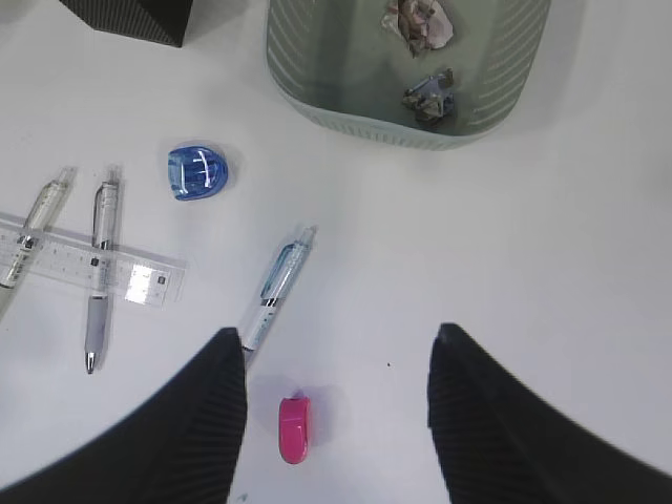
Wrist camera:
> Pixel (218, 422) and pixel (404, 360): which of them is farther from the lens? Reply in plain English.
Pixel (404, 360), it's more distant.
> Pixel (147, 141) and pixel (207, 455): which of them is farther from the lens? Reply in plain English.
Pixel (147, 141), it's more distant.
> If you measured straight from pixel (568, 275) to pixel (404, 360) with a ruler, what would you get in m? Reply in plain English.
Approximately 0.131 m.
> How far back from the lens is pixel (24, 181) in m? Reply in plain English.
Approximately 0.390 m.
